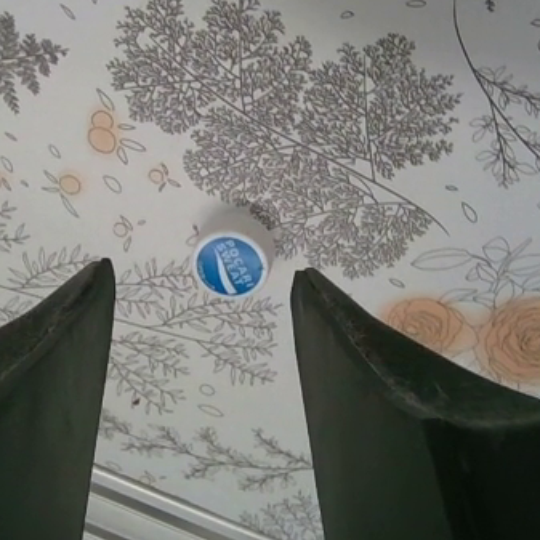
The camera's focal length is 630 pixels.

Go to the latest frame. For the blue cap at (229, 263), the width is 25 mm.
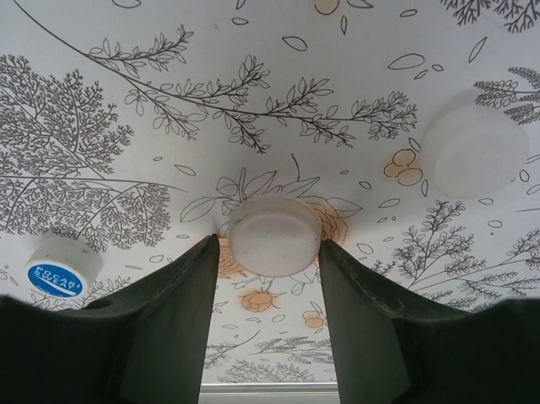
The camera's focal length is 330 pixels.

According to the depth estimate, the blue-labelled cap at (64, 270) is 150 mm from the camera.
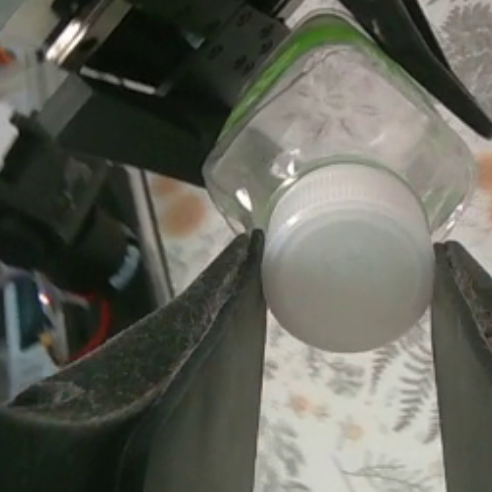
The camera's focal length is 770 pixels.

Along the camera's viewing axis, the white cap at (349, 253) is 137 mm out.
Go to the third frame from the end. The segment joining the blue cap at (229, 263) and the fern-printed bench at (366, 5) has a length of 100 mm.
